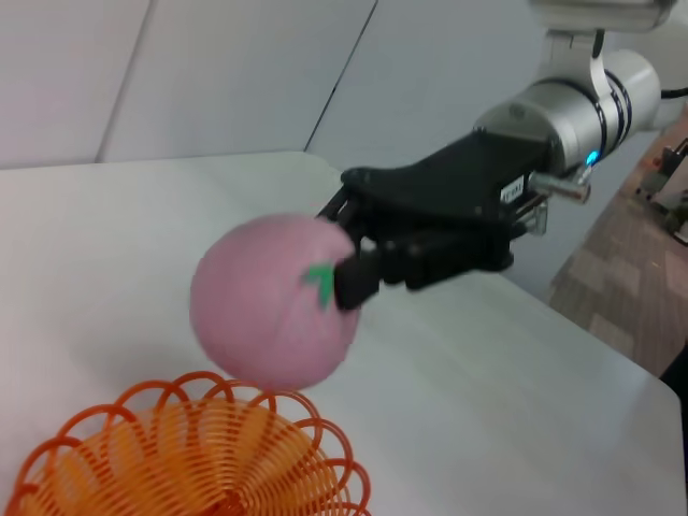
Given 130 centimeters, is point (320,120) nearer the camera than that?
[A] No [B] Yes
B
Given 200 centimeters, is point (318,186) nearer the camera than that?
[A] No [B] Yes
B
Given 800 centimeters, is point (676,200) nearer the camera than that?
[A] Yes [B] No
A
Given 190 centimeters, is point (360,36) nearer the camera than that?
[A] No [B] Yes
B
Given 54 centimeters, is point (80,382) nearer the camera than that?
[A] Yes [B] No
A
Given 40 centimeters, is point (410,340) nearer the camera than that?
[A] Yes [B] No
B
